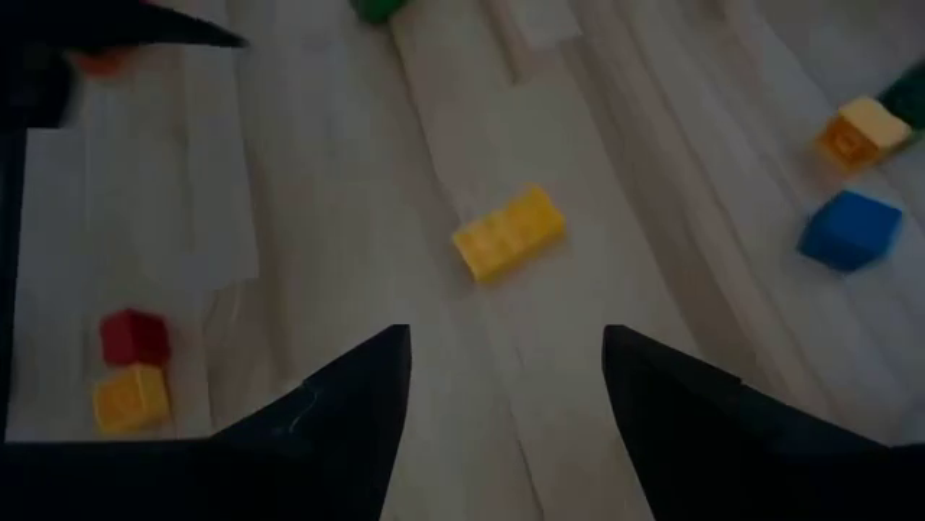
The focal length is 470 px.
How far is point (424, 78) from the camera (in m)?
0.357
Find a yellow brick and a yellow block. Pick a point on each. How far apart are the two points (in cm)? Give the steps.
Yellow brick: at (865, 132), depth ≈ 25.7 cm
Yellow block: at (496, 243), depth ≈ 28.2 cm
Gap in the image plane ≈ 21.2 cm
Depth gap = 28.2 - 25.7 = 2.5 cm
Total distance = sqrt(gap in the image plane^2 + depth gap^2) = sqrt(21.2^2 + 2.5^2) = 21.3 cm
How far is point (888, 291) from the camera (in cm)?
25.8
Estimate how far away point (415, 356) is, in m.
0.289
